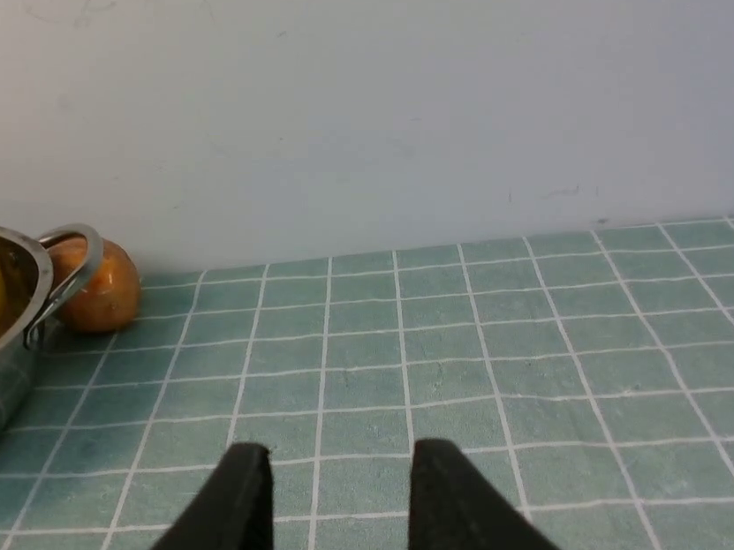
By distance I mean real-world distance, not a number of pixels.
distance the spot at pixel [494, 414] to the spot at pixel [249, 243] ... 10.0 inches
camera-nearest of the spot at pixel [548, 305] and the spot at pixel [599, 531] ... The spot at pixel [599, 531]
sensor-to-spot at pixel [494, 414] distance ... 16.7 inches
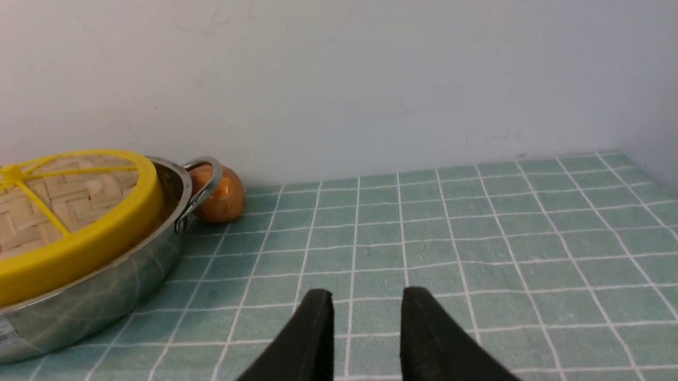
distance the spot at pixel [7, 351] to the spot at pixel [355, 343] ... 10.1 inches
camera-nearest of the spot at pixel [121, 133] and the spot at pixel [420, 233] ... The spot at pixel [420, 233]
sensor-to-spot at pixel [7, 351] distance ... 14.0 inches
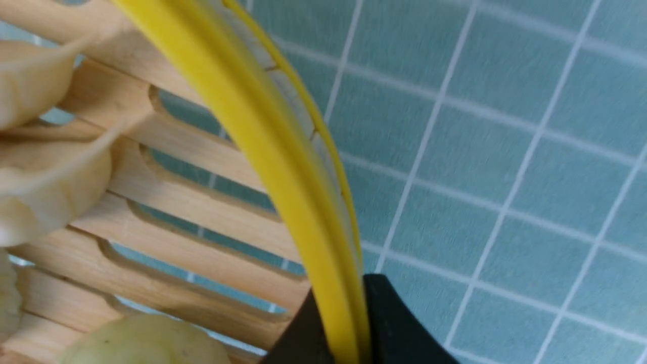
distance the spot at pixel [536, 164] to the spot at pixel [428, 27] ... 3.2 inches
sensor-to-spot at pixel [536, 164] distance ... 8.6 inches
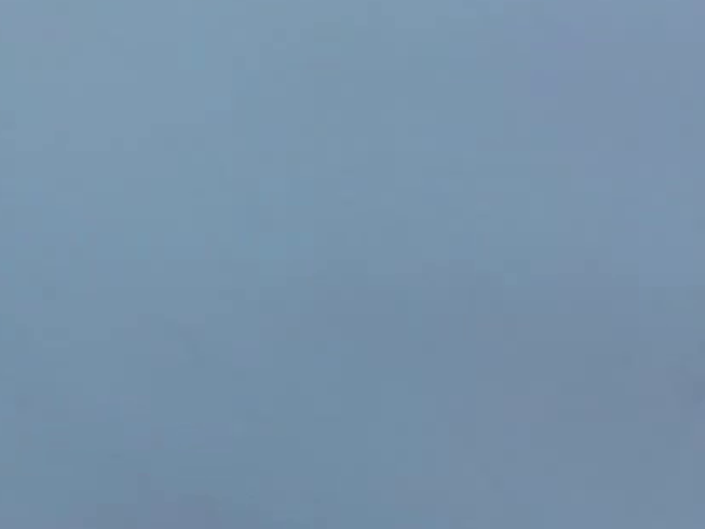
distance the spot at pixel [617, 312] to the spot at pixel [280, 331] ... 5.4 inches
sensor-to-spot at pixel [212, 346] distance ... 23.9 inches
